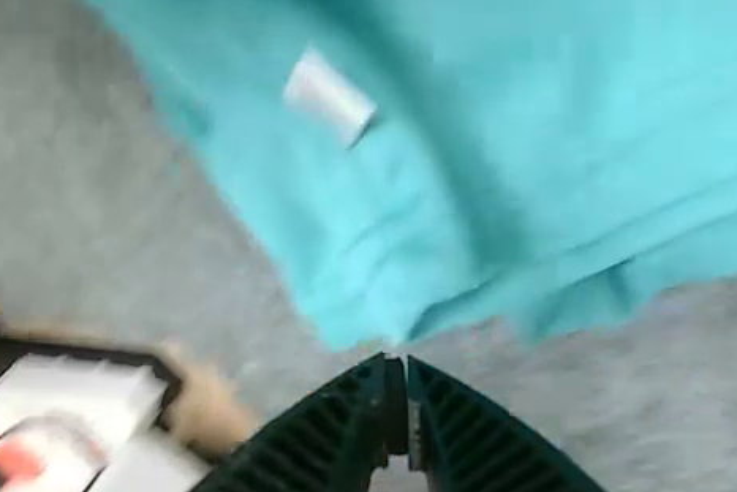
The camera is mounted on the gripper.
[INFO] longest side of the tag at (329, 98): 2.0 cm.
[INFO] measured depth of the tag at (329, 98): 15.5 cm.
